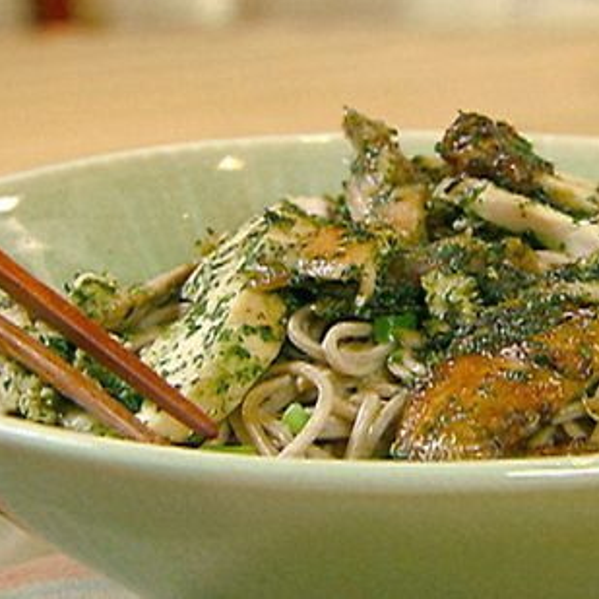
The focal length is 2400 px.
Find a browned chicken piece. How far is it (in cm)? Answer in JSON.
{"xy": [481, 409], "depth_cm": 58.1}
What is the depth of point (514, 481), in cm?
49.3
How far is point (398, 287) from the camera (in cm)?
64.4
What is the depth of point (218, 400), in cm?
61.5
